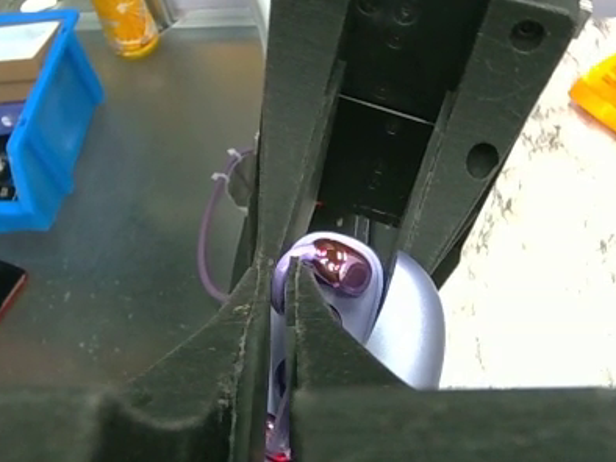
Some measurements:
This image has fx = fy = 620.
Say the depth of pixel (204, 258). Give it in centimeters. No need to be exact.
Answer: Roughly 61 cm from the viewpoint.
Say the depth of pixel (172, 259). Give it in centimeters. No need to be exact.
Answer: It's roughly 61 cm from the lens.
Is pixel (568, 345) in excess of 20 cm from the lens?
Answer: Yes.
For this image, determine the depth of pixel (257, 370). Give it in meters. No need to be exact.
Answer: Looks like 0.10 m.
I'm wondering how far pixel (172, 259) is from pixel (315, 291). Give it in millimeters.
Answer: It's about 504 mm.
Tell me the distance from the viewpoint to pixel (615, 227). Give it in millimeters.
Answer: About 571 mm from the camera.
